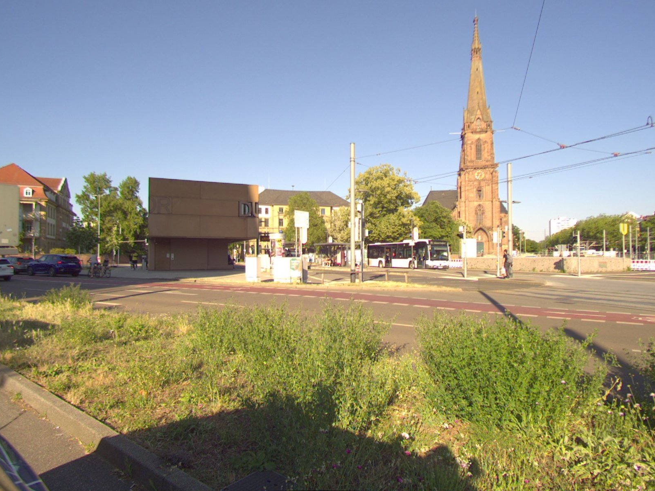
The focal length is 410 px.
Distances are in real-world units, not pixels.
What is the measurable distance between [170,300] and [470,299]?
10.2 meters

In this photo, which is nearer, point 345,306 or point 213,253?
point 345,306

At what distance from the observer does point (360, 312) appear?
1079 centimetres

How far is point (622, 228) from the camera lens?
38.3 m

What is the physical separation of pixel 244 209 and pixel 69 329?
28.9 meters

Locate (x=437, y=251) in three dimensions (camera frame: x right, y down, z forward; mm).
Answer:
(10326, 473, 38456)

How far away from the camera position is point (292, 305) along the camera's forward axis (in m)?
12.4

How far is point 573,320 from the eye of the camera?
9376mm

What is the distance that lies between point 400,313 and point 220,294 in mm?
7910

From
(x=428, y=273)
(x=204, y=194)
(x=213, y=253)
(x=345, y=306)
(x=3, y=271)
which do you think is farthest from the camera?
(x=213, y=253)

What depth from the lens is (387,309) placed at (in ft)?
37.4

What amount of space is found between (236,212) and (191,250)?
19.1 feet

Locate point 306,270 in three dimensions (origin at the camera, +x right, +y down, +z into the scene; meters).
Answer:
(-1.08, 1.22, 20.42)

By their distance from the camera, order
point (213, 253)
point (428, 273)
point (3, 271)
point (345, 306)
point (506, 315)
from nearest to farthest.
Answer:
1. point (506, 315)
2. point (345, 306)
3. point (3, 271)
4. point (428, 273)
5. point (213, 253)

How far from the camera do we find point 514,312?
426 inches

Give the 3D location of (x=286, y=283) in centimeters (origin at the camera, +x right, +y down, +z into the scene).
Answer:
(-208, 187, 2073)

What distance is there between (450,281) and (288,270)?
11073 millimetres

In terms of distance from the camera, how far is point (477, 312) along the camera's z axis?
35.4 feet

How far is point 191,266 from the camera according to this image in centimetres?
3754

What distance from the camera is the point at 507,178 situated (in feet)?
85.7

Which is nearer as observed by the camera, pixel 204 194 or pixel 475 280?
pixel 475 280

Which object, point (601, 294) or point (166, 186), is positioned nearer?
point (601, 294)

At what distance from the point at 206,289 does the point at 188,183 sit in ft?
60.9
